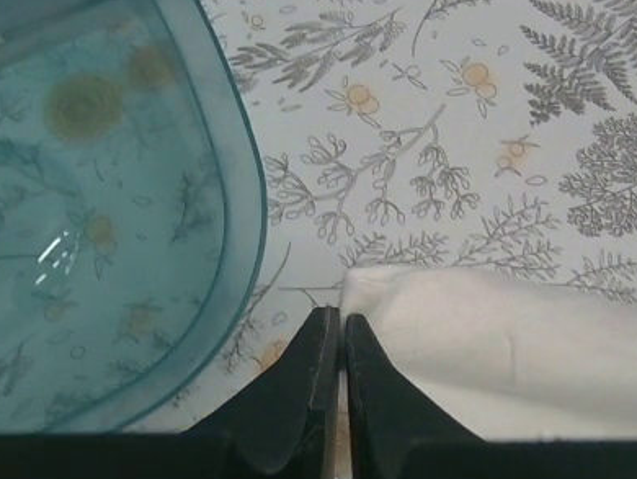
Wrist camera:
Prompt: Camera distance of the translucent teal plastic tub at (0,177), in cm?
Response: 31.5

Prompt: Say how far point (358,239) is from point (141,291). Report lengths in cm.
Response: 10.1

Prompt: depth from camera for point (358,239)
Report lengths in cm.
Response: 29.1

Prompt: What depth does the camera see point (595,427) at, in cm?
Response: 22.8

